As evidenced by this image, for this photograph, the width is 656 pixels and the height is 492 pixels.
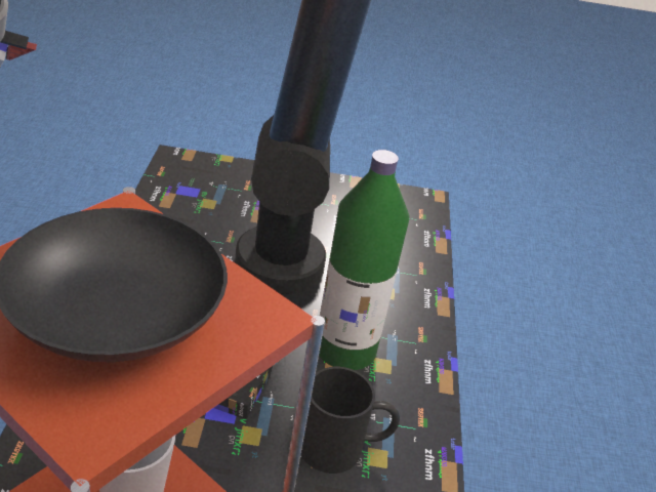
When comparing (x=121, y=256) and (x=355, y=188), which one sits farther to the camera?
(x=355, y=188)

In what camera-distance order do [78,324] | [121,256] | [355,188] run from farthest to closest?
[355,188] > [121,256] > [78,324]

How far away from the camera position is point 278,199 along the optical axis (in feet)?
3.509

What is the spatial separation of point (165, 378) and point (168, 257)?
0.404 feet

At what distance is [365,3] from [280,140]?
0.701 ft

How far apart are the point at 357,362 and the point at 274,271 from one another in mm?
195

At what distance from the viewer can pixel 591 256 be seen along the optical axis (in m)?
2.697

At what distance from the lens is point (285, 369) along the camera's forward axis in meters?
1.042

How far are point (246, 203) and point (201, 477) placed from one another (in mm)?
573

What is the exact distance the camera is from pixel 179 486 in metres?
0.858

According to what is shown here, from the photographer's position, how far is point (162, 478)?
788 mm

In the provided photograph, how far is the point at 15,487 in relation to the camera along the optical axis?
0.828m

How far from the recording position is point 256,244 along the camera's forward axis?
3.852 ft

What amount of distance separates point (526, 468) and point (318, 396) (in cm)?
117.0

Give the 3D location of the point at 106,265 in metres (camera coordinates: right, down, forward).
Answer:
(-0.185, 0.017, 0.642)

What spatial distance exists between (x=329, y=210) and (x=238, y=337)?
0.764 meters

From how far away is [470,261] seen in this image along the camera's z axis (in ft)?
8.465

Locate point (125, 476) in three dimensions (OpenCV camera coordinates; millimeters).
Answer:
(-195, 222, 745)

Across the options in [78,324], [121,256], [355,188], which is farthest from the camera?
[355,188]

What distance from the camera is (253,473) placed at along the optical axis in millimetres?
905

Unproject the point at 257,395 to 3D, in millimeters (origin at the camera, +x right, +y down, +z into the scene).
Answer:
(-89, 190, 988)

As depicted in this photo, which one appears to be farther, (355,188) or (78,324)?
(355,188)
